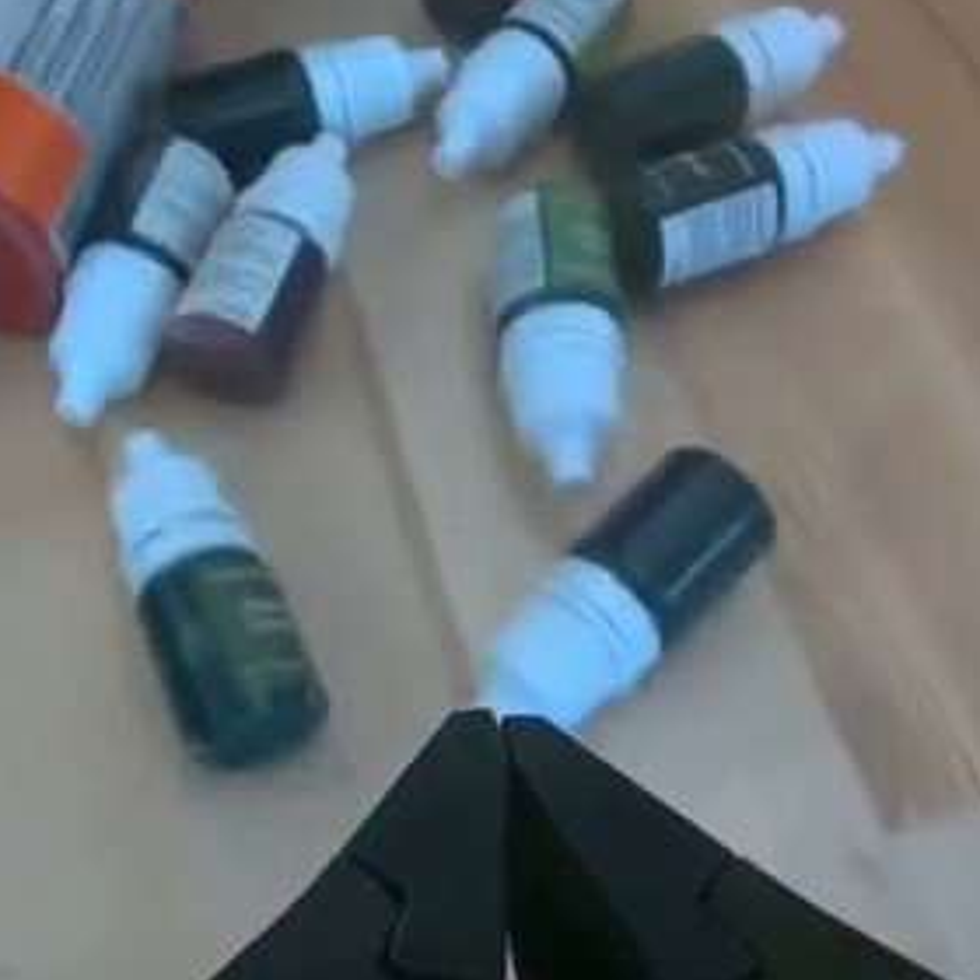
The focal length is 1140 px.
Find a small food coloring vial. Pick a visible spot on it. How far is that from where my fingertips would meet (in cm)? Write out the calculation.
Where the fingertips would meet: at (498, 752), depth ≈ 10.9 cm
Small food coloring vial: at (659, 558), depth ≈ 14.2 cm
Ahead = object depth - fingertip depth = 14.2 - 10.9 = 3.3 cm
Right of the fingertips ≈ 2.3 cm
Down from the fingertips ≈ -1.9 cm
Total distance = √(ahead² + right² + down²) = √(3.3² + 2.3² + (-1.9)²) = 4.4 cm
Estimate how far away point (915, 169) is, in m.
0.193
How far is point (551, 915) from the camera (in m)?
0.082
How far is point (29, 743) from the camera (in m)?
0.151
